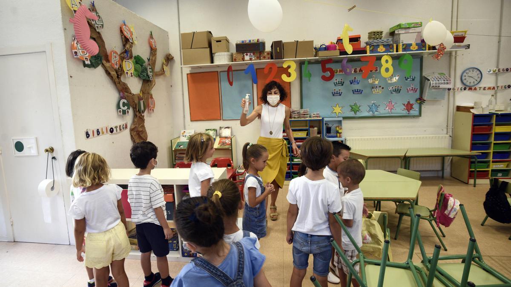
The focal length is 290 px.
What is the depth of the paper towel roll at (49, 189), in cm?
296.7
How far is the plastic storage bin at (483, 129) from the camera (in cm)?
486.7
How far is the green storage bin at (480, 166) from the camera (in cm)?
497.3
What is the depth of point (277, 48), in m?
4.957
